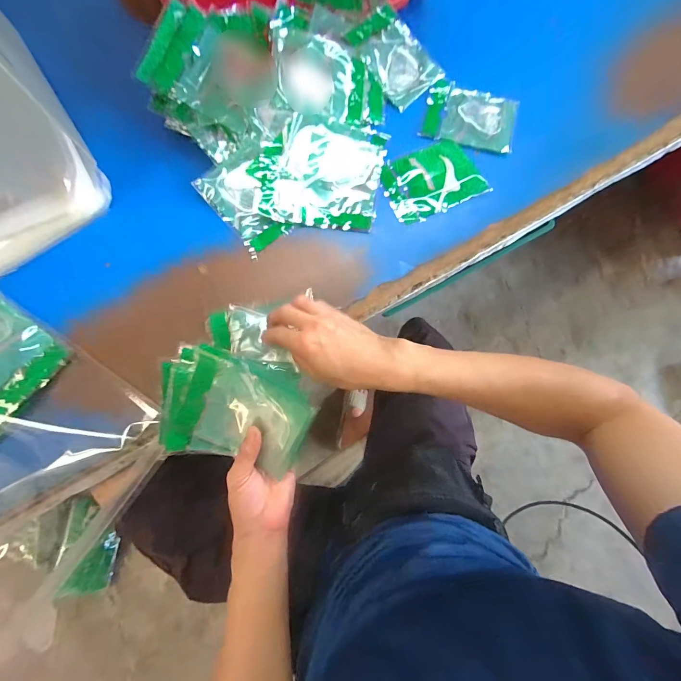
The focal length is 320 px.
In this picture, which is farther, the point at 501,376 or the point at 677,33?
the point at 677,33

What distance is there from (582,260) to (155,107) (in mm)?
1472

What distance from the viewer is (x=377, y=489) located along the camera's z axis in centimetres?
50.0

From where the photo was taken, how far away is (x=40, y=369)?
15.19 inches

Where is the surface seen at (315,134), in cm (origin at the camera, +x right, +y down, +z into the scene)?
(-3.5, -28.7, 45.2)

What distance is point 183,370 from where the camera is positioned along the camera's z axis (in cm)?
35.3

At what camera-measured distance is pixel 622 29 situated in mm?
1078

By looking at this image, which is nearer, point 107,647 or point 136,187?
point 136,187

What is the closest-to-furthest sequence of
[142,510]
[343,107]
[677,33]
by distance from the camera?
[142,510] < [343,107] < [677,33]

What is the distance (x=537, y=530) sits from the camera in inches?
40.95

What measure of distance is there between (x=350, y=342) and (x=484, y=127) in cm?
42.0

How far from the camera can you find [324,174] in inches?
17.76

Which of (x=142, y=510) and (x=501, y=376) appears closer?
(x=501, y=376)

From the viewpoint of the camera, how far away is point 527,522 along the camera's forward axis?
105.2cm

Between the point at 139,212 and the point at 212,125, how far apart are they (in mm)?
167

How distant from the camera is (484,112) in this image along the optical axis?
501 millimetres

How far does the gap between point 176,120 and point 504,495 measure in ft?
4.204

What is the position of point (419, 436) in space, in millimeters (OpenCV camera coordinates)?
(131, 159, 538)

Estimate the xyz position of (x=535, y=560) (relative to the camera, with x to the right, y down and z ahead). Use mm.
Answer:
(612, 692, 1021)

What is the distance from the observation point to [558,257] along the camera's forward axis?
4.127 feet

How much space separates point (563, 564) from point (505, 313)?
0.837 metres

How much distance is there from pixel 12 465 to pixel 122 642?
1003 mm

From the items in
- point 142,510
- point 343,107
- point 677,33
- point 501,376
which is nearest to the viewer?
point 501,376
